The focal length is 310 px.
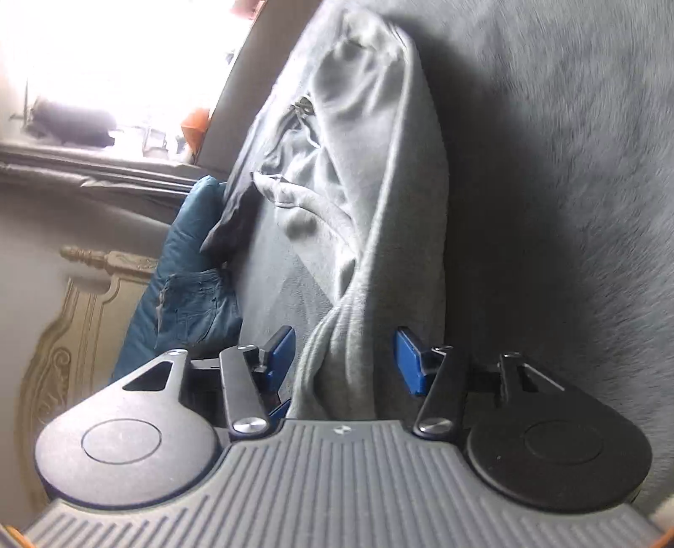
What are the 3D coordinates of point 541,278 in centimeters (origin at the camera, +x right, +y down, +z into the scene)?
(10.9, 0.6, 15.1)

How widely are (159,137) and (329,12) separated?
7.349ft

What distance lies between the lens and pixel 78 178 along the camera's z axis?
1.286m

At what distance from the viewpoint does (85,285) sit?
1.249 m

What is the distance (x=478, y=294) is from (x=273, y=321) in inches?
12.50

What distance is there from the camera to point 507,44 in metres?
0.167

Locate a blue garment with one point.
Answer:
[189,269]

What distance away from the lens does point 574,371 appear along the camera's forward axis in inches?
4.94

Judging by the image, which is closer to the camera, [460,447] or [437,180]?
[460,447]

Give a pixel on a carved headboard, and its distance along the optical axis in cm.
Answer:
[76, 307], 112.0 cm

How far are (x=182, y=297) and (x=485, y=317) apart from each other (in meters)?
0.730

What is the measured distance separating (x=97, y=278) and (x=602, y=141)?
188.5 centimetres

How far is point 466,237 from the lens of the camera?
20.3cm

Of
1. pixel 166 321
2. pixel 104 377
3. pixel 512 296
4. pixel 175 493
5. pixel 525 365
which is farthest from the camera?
pixel 104 377

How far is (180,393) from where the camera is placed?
0.065m

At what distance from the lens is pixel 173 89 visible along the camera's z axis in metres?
1.915

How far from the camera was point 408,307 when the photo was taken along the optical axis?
0.146m

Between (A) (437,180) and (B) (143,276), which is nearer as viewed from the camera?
(A) (437,180)

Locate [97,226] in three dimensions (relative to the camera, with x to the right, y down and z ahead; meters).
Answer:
(-1.441, -0.239, 1.419)
